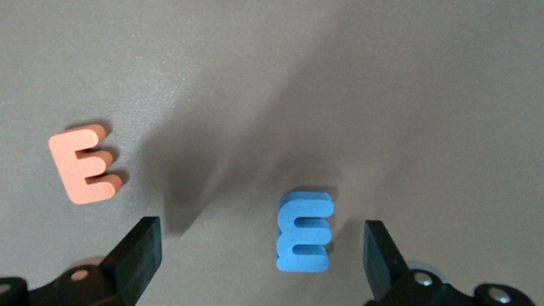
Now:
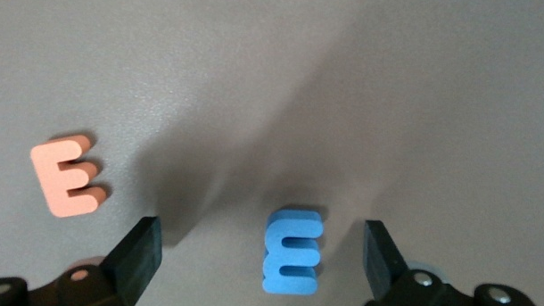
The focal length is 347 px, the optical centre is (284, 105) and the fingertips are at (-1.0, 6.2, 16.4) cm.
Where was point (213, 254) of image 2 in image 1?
[227, 236]
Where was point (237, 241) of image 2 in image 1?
[251, 222]
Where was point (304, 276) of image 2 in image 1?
[316, 254]
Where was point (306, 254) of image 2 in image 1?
[317, 233]
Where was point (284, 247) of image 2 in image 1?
[296, 227]
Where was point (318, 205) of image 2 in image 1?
[328, 186]
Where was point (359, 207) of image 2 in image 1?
[367, 188]
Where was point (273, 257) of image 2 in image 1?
[286, 237]
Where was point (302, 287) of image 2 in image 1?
[315, 265]
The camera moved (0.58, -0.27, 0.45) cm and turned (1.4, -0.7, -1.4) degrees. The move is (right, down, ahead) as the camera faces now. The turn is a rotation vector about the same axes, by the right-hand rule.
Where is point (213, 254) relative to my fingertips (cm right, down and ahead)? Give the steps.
Match in image 1: (227, 236)
Lens distortion: small
Corrected for the turn = (227, 236) rotated by (-1.4, 0.7, 1.4) degrees = (228, 244)
Disparity in x = 228 - 213 = 15 px
Pixels from centre = 228 - 284 = -56 px
Depth = (focal length * move right - pixels from centre * move ahead) / disparity = (347 * 0.58 - (-56) * 0.45) / 15 = (201.26 - (-25.2)) / 15 = 226.46 / 15 = 15.1 cm
Right of the camera = (x - centre x) * depth / focal length = (213 - 284) * 15.1 / 347 = -3.1 cm
Down from the camera = (y - centre y) * depth / focal length = (254 - 105) * 15.1 / 347 = 6.5 cm
From the fingertips = (right, down, depth) - fingertips = (-3.1, 6.5, 15.1) - (-1.0, 6.2, 16.4) = (-2.1, 0.3, -1.3) cm
Between the fingers? maybe
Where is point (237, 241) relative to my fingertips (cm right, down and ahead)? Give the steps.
Match in image 1: (251, 222)
Lens distortion: small
Corrected for the turn = (251, 222) rotated by (-1.4, 0.7, 1.4) degrees = (252, 231)
Disparity in x = 252 - 237 = 15 px
Pixels from centre = 252 - 284 = -32 px
Depth = (focal length * move right - pixels from centre * move ahead) / disparity = (347 * 0.58 - (-32) * 0.45) / 15 = (201.26 - (-14.4)) / 15 = 215.66 / 15 = 14.4 cm
Right of the camera = (x - centre x) * depth / focal length = (237 - 284) * 14.4 / 347 = -2.0 cm
Down from the camera = (y - centre y) * depth / focal length = (241 - 105) * 14.4 / 347 = 5.6 cm
From the fingertips = (right, down, depth) - fingertips = (-2.0, 5.6, 14.4) - (-1.0, 6.2, 16.4) = (-1.0, -0.6, -2.0) cm
Between the fingers? yes
